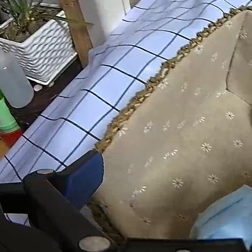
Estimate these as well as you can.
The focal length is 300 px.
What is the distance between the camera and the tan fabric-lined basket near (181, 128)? It's about 26.4 cm away.
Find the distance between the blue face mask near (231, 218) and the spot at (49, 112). Looks like 29.1 cm.
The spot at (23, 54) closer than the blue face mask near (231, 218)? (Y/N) N
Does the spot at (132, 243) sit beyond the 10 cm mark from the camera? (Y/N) N
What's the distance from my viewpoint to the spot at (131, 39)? Roughly 36.3 cm from the viewpoint.
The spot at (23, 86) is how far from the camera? Roughly 58.2 cm from the viewpoint.
